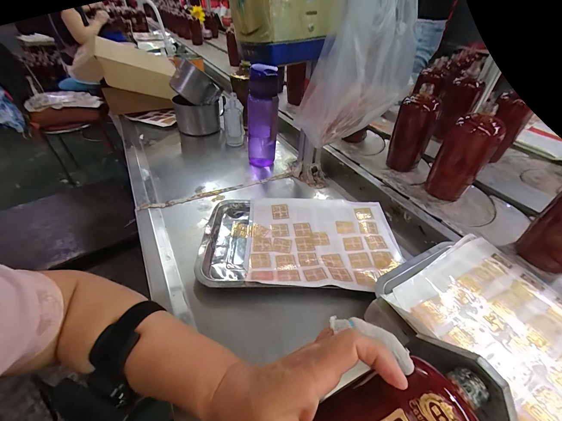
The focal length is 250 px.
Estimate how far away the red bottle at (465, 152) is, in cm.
51.0
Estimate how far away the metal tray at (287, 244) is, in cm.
45.3
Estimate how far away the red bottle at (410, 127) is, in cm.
57.6
